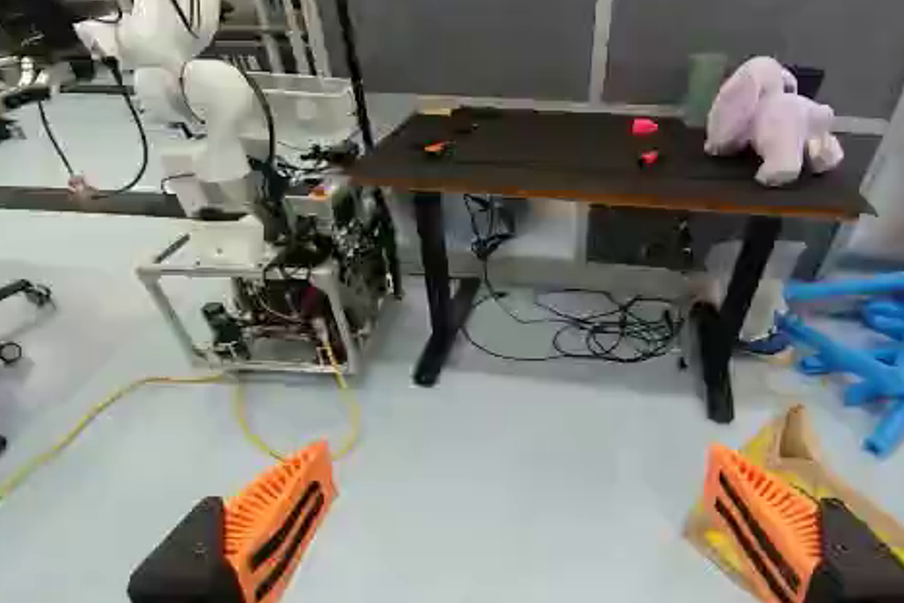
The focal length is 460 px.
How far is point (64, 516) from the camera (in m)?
1.116
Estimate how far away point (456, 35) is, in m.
1.411
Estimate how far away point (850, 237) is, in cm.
158.2
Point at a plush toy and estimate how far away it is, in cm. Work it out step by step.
Pixel: (759, 109)
Edge pixels: (718, 93), (840, 161)
Apparent size = √((840 - 718)² + (161 - 93)²) = 140 px
Actual size ≈ 30.2 cm
Depth = focal length × actual size / apparent size = 460 × 30.2 / 140 = 99.2 cm
